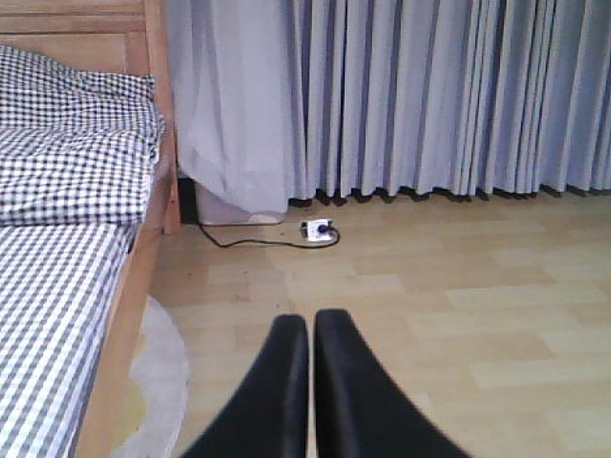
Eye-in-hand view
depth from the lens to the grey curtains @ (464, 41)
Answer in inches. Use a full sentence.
Relative to the camera, the grey curtains @ (464, 41) sits at a depth of 91 inches.
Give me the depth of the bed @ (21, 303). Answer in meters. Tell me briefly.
Measured from the camera, the bed @ (21, 303) is 1.05 meters away.
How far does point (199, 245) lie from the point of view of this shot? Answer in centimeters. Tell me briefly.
The distance from the camera to point (199, 245) is 233 centimeters.
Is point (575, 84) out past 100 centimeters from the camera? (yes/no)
yes
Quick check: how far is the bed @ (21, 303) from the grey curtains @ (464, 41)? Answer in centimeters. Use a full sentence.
Going straight from the bed @ (21, 303) to the grey curtains @ (464, 41) covers 180 centimeters.
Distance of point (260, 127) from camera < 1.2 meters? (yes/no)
no
